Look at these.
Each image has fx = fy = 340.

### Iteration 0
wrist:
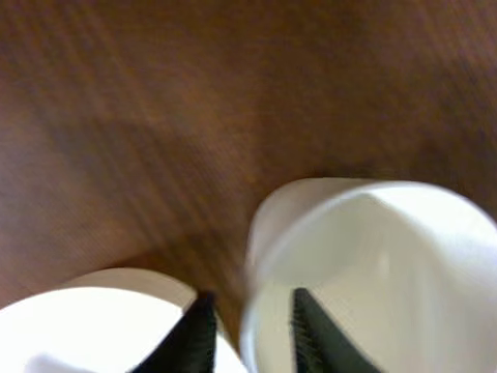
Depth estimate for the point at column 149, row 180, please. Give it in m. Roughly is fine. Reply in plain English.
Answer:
Its depth is about 0.16 m.
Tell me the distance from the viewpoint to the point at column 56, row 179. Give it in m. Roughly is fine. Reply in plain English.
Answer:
The depth is 0.16 m.

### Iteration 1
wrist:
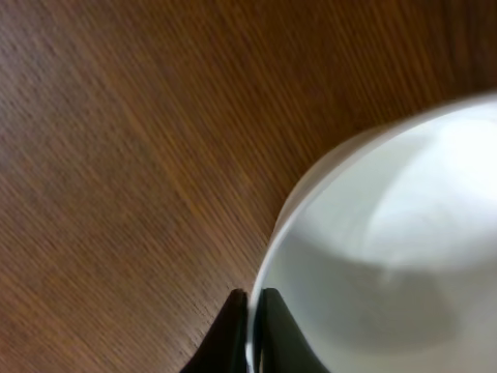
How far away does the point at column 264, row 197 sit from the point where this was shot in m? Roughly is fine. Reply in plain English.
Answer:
The point at column 264, row 197 sits about 0.12 m away.

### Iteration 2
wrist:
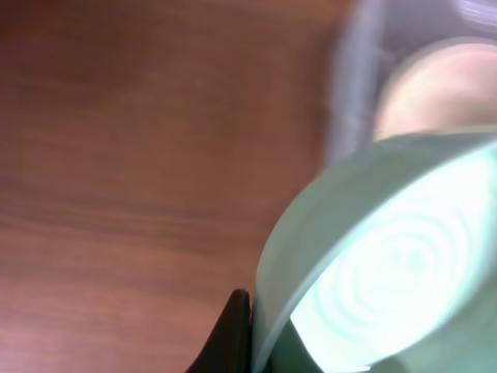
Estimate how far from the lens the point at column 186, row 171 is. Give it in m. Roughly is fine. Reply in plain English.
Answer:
Approximately 0.36 m.
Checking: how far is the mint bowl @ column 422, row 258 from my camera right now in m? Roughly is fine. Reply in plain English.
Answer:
Estimated at 0.12 m.
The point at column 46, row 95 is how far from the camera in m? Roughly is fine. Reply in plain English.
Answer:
Its depth is about 0.35 m.
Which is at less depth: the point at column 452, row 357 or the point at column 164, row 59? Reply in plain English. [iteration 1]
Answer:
It looks like the point at column 164, row 59 is nearer.

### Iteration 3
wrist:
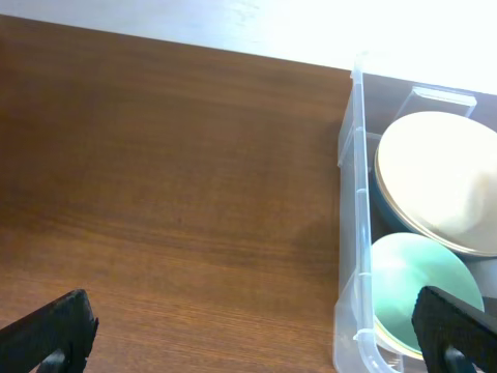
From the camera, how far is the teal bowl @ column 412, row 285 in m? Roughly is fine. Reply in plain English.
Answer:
Estimated at 0.37 m.
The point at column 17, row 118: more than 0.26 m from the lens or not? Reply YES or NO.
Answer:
YES.
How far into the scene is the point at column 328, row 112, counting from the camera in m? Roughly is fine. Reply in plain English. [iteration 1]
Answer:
Looks like 0.11 m.
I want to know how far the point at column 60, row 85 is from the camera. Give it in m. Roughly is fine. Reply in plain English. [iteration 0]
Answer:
That's 0.15 m.
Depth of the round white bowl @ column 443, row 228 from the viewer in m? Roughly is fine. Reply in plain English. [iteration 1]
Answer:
I'd say 0.12 m.
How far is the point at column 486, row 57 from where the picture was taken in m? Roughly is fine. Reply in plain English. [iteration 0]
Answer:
The point at column 486, row 57 sits about 0.16 m away.
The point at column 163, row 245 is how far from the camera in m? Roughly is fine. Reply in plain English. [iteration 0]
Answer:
It's about 0.17 m away.
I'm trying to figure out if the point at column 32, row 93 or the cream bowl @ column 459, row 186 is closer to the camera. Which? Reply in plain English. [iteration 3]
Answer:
That would be the cream bowl @ column 459, row 186.
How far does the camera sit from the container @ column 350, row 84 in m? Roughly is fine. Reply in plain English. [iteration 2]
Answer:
It's roughly 0.38 m from the lens.
